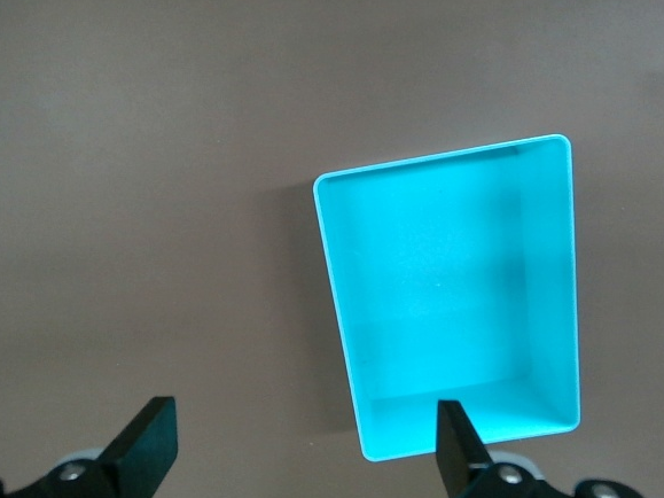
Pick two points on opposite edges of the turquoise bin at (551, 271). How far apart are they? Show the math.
Actual span ≈ 32.6 cm
Edges: (439, 154), (487, 443)
Span in pixels = √((487 − 439)² + (443 − 154)²) = 293 px
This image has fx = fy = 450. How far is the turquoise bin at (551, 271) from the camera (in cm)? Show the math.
Distance from the camera = focal length × actual span ÷ span in pixels = 450 × 32.6 ÷ 293 = 50.1 cm
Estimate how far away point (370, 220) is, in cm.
52.3
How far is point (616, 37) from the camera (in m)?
0.479
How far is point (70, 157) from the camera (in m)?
0.502
